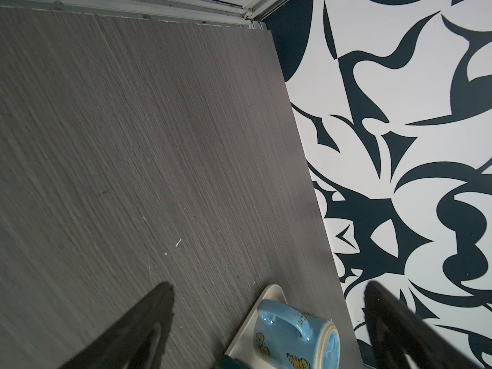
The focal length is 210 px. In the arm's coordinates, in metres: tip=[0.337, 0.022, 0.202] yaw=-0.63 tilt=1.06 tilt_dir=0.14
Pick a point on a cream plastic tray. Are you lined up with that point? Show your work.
Cream plastic tray: at (241, 350)
Going straight down, the gripper lands at: (113, 254)
Offset right in the picture ≈ 0.185 m
Offset up in the picture ≈ -0.157 m
Picture right, in the arm's axes = (cos(yaw), sin(yaw)) = (cos(-0.63), sin(-0.63)) = (0.808, -0.589)
Picture up, in the arm's axes = (-sin(yaw), cos(yaw)) = (0.589, 0.808)
Move = offset right × picture right + offset up × picture up = 0.185 × (0.808, -0.589) + (-0.157) × (0.589, 0.808) = (0.057, -0.236) m
Goal = tip + move = (0.337, 0.022) + (0.057, -0.236) = (0.394, -0.214) m
Length of the move = √(0.057² + (-0.236)²) = 0.243 m
Lined up (within 0.02 m)? 0.243 ≥ 0.02, so no
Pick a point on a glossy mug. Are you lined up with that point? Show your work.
Glossy mug: at (294, 337)
Going straight down, the gripper lands at: (113, 254)
Offset right in the picture ≈ 0.214 m
Offset up in the picture ≈ -0.129 m
Picture right, in the arm's axes = (cos(yaw), sin(yaw)) = (cos(-0.63), sin(-0.63)) = (0.808, -0.589)
Picture up, in the arm's axes = (-sin(yaw), cos(yaw)) = (0.589, 0.808)
Move = offset right × picture right + offset up × picture up = 0.214 × (0.808, -0.589) + (-0.129) × (0.589, 0.808) = (0.097, -0.230) m
Goal = tip + move = (0.337, 0.022) + (0.097, -0.230) = (0.434, -0.208) m
Length of the move = √(0.097² + (-0.230)²) = 0.250 m
Lined up (within 0.02 m)? 0.250 ≥ 0.02, so no
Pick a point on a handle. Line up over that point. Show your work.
Handle: at (270, 309)
Going straight down, the gripper lands at: (113, 254)
Offset right in the picture ≈ 0.194 m
Offset up in the picture ≈ -0.094 m
Picture right, in the arm's axes = (cos(yaw), sin(yaw)) = (cos(-0.63), sin(-0.63)) = (0.808, -0.589)
Picture up, in the arm's axes = (-sin(yaw), cos(yaw)) = (0.589, 0.808)
Move = offset right × picture right + offset up × picture up = 0.194 × (0.808, -0.589) + (-0.094) × (0.589, 0.808) = (0.101, -0.190) m
Goal = tip + move = (0.337, 0.022) + (0.101, -0.190) = (0.438, -0.168) m
Length of the move = √(0.101² + (-0.190)²) = 0.215 m
Lined up already (within 0.02 m)? 0.215 ≥ 0.02, so no
